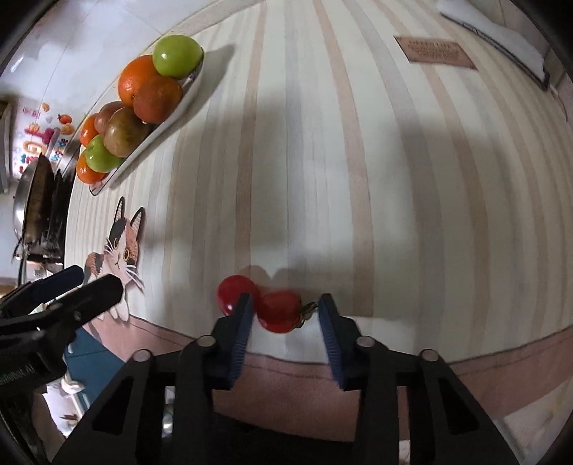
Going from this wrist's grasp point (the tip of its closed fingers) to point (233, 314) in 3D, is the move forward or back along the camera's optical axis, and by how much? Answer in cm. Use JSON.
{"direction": "back", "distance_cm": 3.1}

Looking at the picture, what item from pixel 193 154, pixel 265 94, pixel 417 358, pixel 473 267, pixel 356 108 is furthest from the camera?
pixel 193 154

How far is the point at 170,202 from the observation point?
19.0cm

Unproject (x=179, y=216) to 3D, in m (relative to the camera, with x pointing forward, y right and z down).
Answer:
(0.182, -0.095, -0.024)

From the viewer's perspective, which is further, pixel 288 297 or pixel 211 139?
pixel 211 139

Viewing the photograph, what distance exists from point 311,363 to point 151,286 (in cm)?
16.8

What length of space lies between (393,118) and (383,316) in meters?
0.13

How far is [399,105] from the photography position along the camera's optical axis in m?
0.12

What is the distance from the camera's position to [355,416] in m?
0.11

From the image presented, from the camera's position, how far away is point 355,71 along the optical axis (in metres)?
0.13

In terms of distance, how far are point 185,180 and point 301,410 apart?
0.703ft

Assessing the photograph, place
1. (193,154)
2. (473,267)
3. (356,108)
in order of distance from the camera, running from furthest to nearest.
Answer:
(193,154)
(356,108)
(473,267)

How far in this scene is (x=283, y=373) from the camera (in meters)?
0.13

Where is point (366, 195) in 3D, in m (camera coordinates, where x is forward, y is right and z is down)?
(0.126, 0.049, -0.029)

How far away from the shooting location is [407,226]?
0.12 meters

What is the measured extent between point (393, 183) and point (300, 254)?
0.07 m

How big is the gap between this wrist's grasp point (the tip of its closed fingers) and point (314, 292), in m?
0.02

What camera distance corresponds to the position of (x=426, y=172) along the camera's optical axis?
11.2 centimetres

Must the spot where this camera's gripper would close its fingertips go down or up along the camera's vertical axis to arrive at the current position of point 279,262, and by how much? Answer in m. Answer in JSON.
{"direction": "up", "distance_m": 0.024}

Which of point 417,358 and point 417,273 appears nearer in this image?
point 417,358

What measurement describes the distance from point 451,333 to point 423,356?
0.198 ft

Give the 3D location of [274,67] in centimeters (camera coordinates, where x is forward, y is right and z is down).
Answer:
(16.3, -1.0, -16.8)

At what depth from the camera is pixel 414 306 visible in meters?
0.11

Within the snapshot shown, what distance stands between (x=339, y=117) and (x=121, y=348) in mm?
364

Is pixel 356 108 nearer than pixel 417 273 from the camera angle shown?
No

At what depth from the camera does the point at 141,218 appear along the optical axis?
0.687ft

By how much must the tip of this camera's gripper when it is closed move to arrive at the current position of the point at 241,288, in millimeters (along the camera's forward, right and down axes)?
(5, -28, -9)
